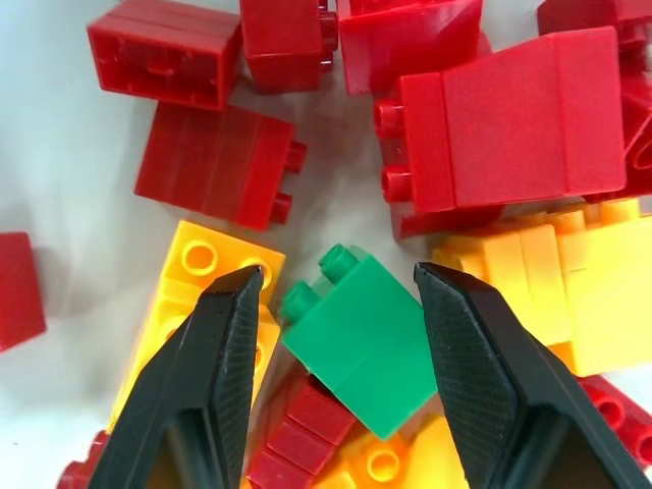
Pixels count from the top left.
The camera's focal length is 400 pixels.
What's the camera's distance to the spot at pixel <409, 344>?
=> 10.3 cm
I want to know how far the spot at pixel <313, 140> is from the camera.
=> 12.3 cm
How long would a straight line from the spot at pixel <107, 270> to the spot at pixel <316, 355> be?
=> 7.2 cm
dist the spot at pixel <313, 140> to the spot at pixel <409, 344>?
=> 6.6 cm
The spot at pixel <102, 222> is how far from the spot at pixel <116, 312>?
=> 2.8 cm
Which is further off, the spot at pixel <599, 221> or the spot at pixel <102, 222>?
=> The spot at pixel <102, 222>
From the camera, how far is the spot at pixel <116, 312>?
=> 12.6 cm
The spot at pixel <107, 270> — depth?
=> 12.4 cm
